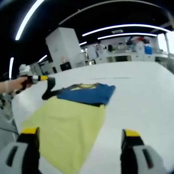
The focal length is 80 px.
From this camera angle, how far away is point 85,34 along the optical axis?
4.262 meters

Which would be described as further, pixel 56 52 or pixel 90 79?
pixel 56 52

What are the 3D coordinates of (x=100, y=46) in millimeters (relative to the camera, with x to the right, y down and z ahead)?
(819, -2281, 3771)

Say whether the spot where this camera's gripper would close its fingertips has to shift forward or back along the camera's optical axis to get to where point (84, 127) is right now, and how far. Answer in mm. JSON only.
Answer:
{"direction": "forward", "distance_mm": 77}

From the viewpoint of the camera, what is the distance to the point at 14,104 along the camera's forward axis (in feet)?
1.949

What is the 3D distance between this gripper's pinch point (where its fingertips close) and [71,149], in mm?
97

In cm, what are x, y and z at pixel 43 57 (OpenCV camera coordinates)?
(-316.7, -232.4, 468.2)

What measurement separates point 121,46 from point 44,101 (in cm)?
616.1

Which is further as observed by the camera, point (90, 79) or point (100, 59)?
point (100, 59)

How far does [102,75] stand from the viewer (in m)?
0.589

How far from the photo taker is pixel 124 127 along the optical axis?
0.167 metres

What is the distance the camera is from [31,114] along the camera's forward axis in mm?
331

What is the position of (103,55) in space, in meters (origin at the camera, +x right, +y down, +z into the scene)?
(0.549, -1.067, 2.334)

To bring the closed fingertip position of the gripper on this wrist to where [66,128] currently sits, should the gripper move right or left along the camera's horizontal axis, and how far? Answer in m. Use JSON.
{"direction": "left", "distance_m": 0.063}

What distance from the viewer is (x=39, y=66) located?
5.015m

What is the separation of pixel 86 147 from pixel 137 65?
0.862 m

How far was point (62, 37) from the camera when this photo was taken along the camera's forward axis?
7.655ft

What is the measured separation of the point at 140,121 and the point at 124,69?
0.544 meters

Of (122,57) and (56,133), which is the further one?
(122,57)

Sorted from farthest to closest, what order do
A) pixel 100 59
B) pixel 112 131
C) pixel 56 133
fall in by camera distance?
pixel 100 59, pixel 56 133, pixel 112 131

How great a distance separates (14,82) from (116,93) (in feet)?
1.735

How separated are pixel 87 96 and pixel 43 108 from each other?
25.2cm

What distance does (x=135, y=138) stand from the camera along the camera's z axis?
0.217 feet

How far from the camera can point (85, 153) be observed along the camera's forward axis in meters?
0.126

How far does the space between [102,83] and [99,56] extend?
7.369 ft

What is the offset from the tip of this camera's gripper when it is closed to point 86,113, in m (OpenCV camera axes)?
(0.001, 0.028, 0.131)

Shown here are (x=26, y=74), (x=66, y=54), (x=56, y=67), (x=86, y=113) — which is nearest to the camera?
(x=86, y=113)
